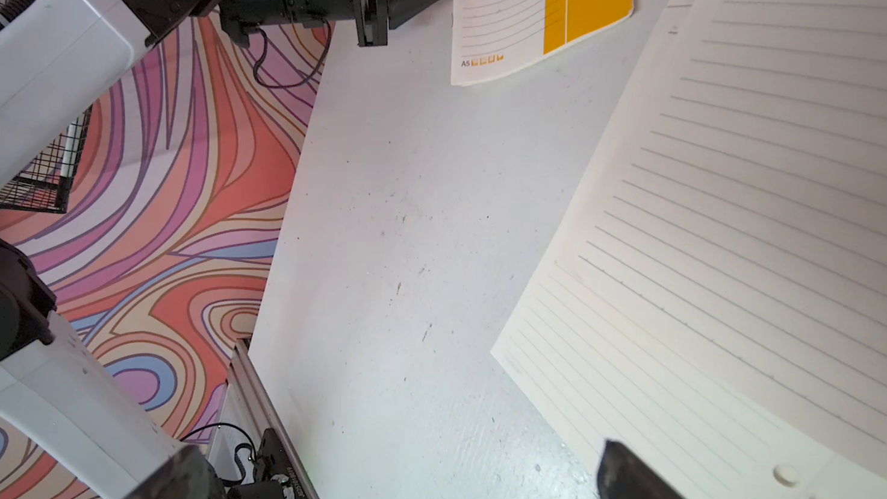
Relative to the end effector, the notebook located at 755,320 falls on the right.
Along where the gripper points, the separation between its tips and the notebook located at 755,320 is 8.5 centimetres.
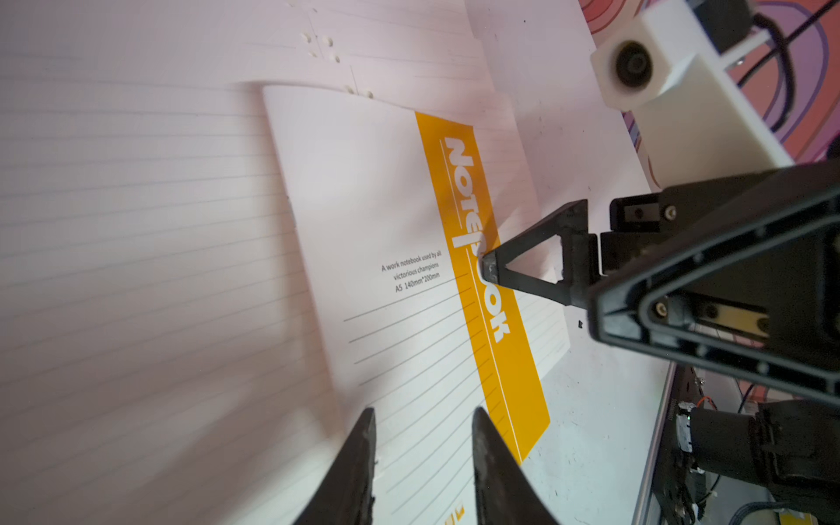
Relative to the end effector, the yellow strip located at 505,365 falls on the right.
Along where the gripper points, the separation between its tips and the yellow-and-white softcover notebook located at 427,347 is 5.9 centimetres.
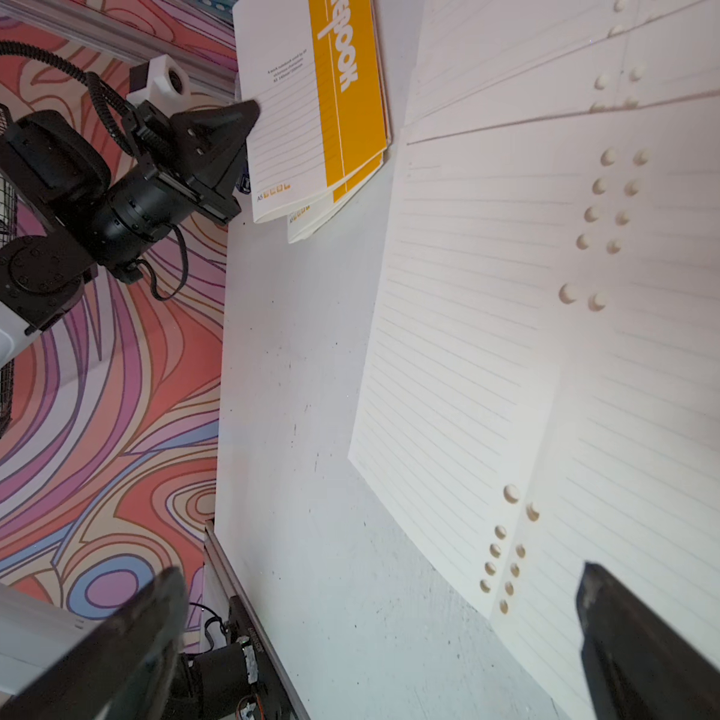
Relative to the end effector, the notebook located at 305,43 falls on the left.
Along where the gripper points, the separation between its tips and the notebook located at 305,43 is 35.4 centimetres.
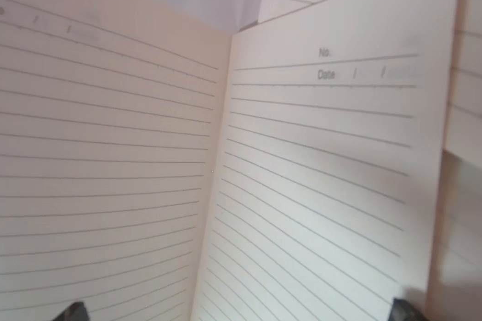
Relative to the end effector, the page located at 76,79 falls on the left.
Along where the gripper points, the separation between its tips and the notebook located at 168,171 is 9.3 centimetres.
